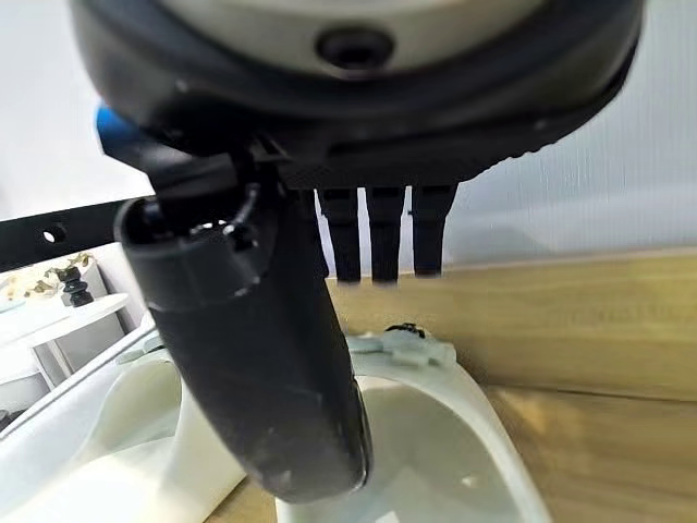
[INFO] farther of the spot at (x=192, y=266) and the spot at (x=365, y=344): The spot at (x=365, y=344).
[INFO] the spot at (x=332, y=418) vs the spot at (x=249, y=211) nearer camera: The spot at (x=249, y=211).
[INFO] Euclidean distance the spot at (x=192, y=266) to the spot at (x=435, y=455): 5.1 inches.
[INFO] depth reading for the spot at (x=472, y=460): 5.2 inches.
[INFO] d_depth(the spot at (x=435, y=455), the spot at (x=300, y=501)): 2.1 inches.
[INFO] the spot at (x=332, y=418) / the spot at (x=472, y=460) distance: 3.6 inches.
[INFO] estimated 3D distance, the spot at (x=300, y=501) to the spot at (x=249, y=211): 3.0 inches.
